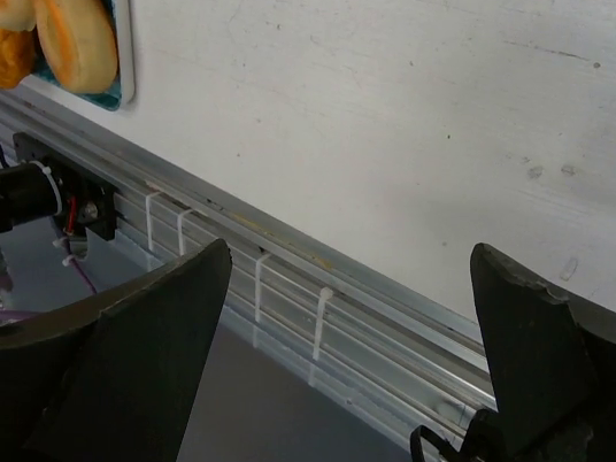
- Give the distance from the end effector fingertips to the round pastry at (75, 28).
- 30.5 centimeters
